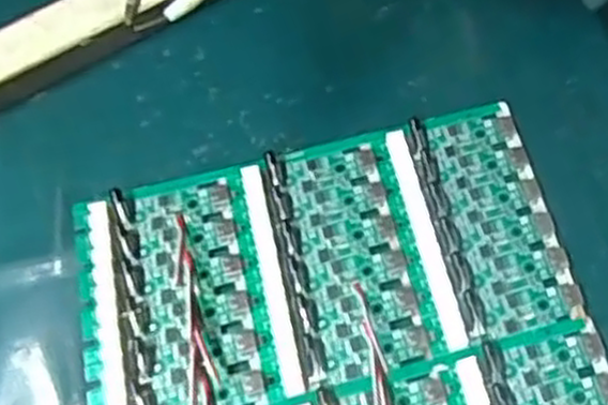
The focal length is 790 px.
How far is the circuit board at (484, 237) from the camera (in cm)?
32.8
